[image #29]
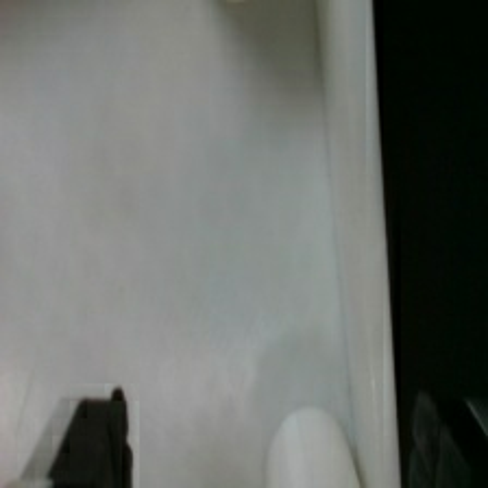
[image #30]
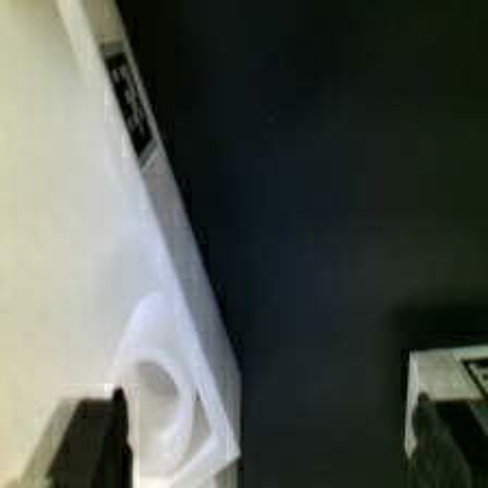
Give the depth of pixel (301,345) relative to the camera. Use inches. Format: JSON {"answer_in": 6}
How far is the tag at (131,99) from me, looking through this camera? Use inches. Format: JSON {"answer_in": 5}
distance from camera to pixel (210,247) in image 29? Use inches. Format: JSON {"answer_in": 5}
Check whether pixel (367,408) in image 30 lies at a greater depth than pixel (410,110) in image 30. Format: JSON {"answer": true}
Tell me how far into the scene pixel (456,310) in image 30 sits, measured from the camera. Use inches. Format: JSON {"answer_in": 6}
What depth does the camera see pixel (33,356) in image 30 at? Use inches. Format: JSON {"answer_in": 6}
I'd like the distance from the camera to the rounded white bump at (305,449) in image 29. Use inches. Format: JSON {"answer_in": 5}
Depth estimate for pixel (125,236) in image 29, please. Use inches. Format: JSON {"answer_in": 4}
